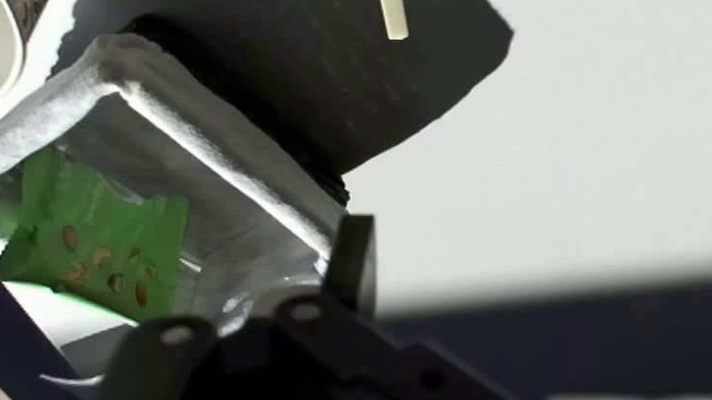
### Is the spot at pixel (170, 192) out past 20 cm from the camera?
yes

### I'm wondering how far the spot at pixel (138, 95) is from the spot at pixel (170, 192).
Close to 14.4 cm.

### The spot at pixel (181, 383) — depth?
Close to 10.1 cm.

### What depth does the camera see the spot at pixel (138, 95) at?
It's roughly 33.3 cm from the lens.

